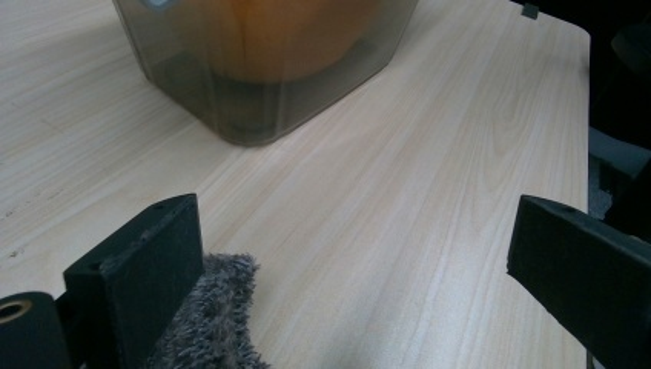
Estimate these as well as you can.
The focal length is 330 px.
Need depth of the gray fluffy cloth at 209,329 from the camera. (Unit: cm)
13.3 centimeters
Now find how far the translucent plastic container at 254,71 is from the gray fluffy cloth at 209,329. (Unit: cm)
12.6 centimeters
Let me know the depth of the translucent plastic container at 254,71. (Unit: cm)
17.7 centimeters
